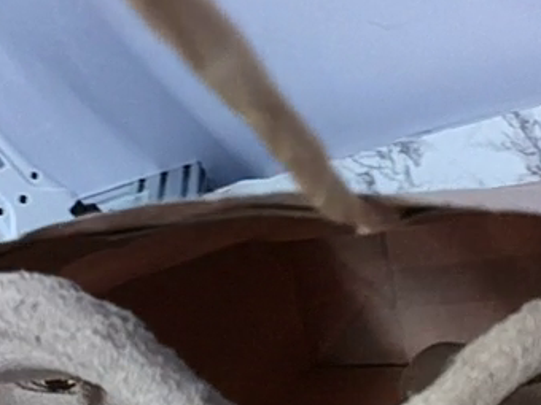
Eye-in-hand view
<question>Estimate the distance from the camera to the point at 59,91. I need it in centimetres.</question>
<answer>56.8 centimetres.</answer>
<question>What's the length of the vector from the point at 341,54 to the point at 325,134, in centimetres?</question>
<answer>9.2 centimetres.</answer>
<question>distance between the point at 301,48 and the point at 97,3, in centimetres?</question>
<answer>20.6 centimetres.</answer>
<question>The point at 325,134 — depth, in centimetres?</question>
<answer>58.5 centimetres.</answer>
<question>How far is the point at 288,50 from me, looking through this camera, in centimetres?</question>
<answer>52.7 centimetres.</answer>
